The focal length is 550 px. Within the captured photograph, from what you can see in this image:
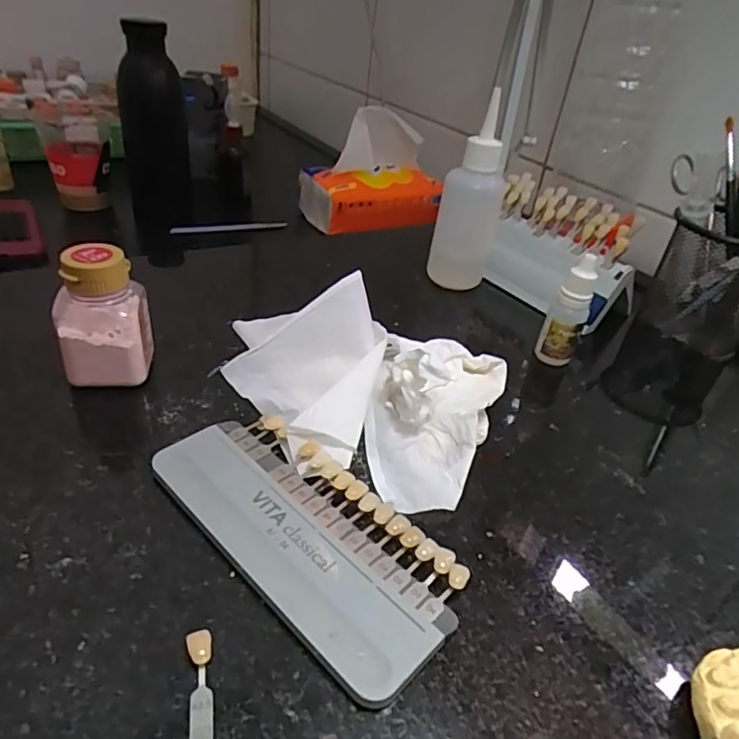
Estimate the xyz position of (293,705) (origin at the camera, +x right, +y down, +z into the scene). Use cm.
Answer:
(-2.5, 11.2, 18.4)

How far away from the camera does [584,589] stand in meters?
0.233

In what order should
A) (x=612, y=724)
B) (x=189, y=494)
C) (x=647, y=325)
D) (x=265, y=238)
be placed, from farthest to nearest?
(x=265, y=238) → (x=647, y=325) → (x=189, y=494) → (x=612, y=724)

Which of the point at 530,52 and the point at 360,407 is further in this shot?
the point at 530,52

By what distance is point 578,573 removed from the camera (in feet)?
0.783

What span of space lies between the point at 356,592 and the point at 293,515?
1.77 inches

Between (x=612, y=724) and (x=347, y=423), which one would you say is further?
(x=347, y=423)

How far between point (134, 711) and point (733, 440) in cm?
47.1

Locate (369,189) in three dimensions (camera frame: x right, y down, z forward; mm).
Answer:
(0, -228, 696)

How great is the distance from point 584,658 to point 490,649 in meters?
0.036

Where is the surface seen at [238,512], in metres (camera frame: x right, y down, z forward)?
(-0.057, 0.062, 0.238)

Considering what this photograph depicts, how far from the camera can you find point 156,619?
0.665 feet

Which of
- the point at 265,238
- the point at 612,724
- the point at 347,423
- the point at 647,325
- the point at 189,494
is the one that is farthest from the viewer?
the point at 265,238

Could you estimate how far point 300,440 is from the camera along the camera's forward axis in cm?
27.4

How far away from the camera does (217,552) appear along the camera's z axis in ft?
0.741

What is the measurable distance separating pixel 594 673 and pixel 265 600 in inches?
4.97

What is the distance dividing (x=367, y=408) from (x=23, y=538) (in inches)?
6.40

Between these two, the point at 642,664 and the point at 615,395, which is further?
the point at 615,395

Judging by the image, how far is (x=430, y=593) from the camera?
0.714 ft

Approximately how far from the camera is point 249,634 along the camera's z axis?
20.1 centimetres

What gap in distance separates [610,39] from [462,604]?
1.559 feet

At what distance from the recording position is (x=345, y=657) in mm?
193

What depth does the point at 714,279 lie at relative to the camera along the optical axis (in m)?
0.435
